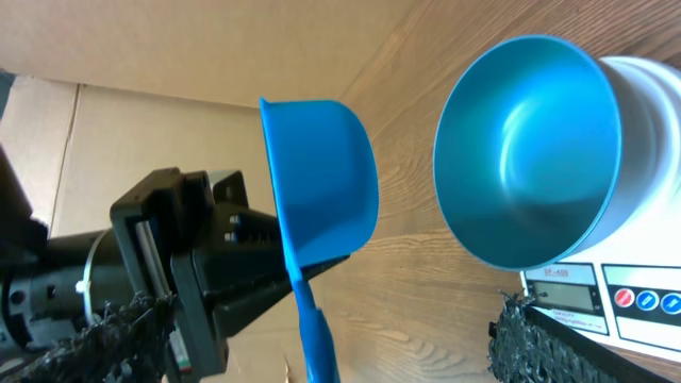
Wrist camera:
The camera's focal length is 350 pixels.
Operator: Is the gripper lined up with the blue scoop at pixel column 320, row 154 to within 40 mm? Yes or no?
Robot: Yes.
Operator: How far off is the display at pixel column 570, row 296 from the hand's fingertips, in millimeters? Digits only.
Robot: 278
Operator: Please say distance from gripper finger tip until the TARE button at pixel column 646, row 299. (in millimeters) Digits only.
Robot: 259
Operator: What is the depth gap between the gripper fingertips and the blue scoop at pixel column 320, row 154, along the approach direction only, in millimeters? Digits only.
Robot: 60
